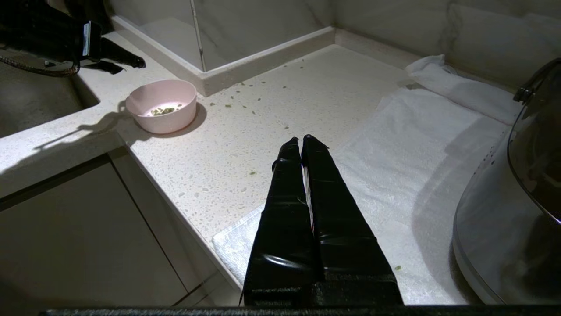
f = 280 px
How much distance separates the camera from point column 362, row 71, in centimetres? Leave out the unit.
66.3

depth of point column 19, row 46
Use centimetres. Leave out the unit.
31.9

Point column 253, row 136 or point column 208, row 296, farther from camera?
point column 208, row 296

How far off is point column 464, row 188 from whoever took this picture, in centimetres? Leave out the unit.
39.3

